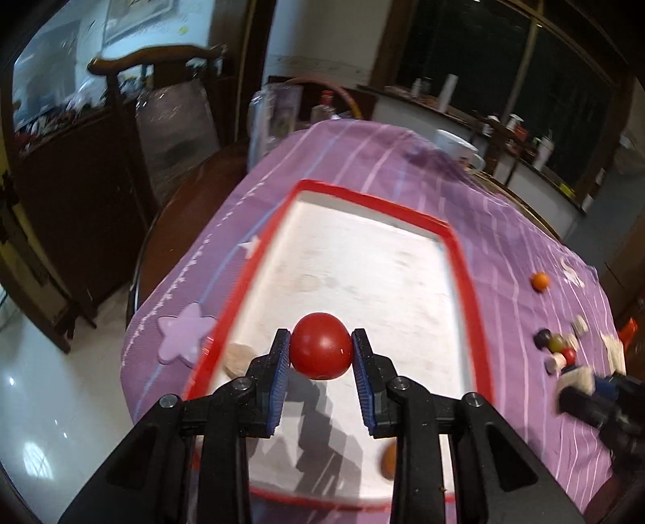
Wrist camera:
(1) If you measured from the camera, would the red-rimmed white tray at (383, 266) or the purple cloth at (381, 161) be closer?
Solution: The red-rimmed white tray.
(2) I need the width of the red tomato at (321, 350). Measure in cm.
Solution: Around 2.9 cm.
